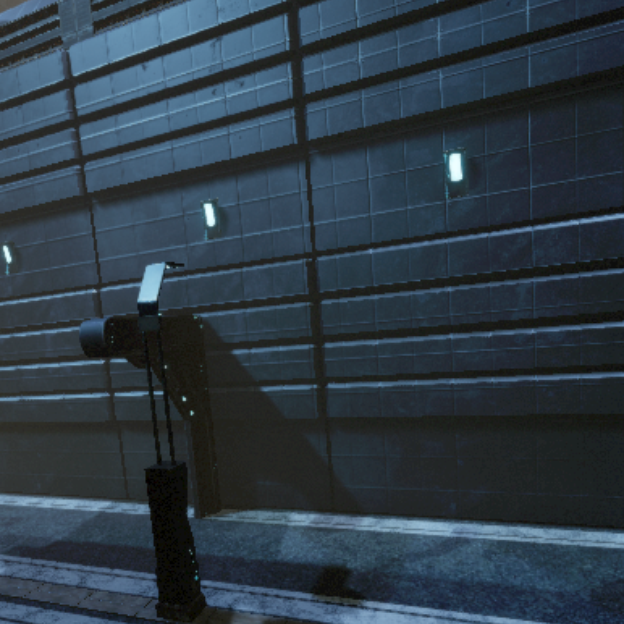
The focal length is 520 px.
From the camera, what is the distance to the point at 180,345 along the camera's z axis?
1148cm

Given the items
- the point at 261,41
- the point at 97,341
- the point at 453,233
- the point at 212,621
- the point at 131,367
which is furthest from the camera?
the point at 131,367

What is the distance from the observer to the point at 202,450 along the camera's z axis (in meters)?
12.2

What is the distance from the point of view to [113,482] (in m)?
13.7

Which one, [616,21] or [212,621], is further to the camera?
[616,21]

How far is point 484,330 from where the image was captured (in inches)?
428

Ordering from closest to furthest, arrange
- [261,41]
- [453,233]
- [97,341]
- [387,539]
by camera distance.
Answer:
[97,341]
[387,539]
[453,233]
[261,41]

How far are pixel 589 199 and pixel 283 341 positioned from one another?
21.3ft

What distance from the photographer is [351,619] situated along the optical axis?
7311 millimetres

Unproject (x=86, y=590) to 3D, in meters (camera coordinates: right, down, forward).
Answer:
(-4.11, 5.08, 8.44)

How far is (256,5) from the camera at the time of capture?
39.8 ft

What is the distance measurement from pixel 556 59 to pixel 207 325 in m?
8.53

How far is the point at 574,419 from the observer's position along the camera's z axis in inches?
409

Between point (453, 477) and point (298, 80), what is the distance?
9142mm

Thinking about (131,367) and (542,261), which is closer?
(542,261)

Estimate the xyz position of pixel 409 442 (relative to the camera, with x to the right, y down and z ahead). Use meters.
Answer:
(2.13, 2.90, 11.29)

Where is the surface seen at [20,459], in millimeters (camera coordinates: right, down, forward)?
(-9045, 4566, 14758)

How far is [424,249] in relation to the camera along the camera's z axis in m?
11.0

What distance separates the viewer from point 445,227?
11.1 meters

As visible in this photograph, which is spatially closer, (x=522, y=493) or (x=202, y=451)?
(x=522, y=493)

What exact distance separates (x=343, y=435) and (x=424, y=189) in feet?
18.0

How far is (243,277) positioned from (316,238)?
1.88 meters

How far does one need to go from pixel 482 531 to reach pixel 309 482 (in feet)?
12.8
